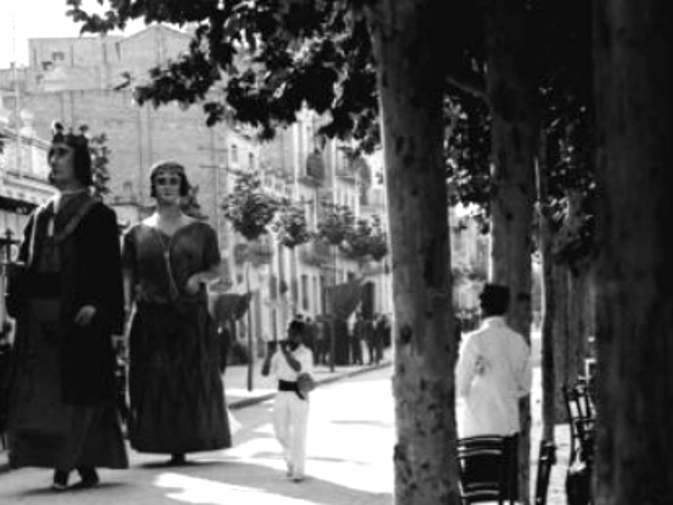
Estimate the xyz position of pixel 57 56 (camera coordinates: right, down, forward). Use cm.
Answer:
(-1096, -772, 6548)

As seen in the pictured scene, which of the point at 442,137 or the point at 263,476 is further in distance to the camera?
the point at 263,476

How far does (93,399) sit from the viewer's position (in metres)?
14.4

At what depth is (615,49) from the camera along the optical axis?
2.95m

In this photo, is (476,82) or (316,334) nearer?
(476,82)

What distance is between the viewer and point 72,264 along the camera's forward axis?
1454 cm

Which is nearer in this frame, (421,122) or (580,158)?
(421,122)

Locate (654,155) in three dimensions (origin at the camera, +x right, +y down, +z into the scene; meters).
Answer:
(0.55, -0.17, 2.92)

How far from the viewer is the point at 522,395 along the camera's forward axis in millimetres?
9731

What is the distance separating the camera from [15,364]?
48.0ft

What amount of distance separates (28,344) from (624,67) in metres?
12.1

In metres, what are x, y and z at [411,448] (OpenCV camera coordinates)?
(0.26, 0.68, 5.73)

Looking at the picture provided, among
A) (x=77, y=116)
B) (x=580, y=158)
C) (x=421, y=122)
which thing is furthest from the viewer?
(x=77, y=116)

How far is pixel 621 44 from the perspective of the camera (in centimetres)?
294

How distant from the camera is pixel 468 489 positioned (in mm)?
8412

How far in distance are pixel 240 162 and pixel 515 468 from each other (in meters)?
57.4

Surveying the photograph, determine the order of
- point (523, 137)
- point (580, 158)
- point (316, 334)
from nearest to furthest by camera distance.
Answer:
point (523, 137)
point (580, 158)
point (316, 334)

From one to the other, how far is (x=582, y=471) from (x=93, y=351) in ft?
20.4

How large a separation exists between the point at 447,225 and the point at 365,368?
141 feet

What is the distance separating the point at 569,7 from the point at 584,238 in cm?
757

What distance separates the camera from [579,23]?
11.5 m

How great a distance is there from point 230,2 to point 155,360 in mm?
5862

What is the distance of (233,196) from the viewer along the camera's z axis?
51665 millimetres
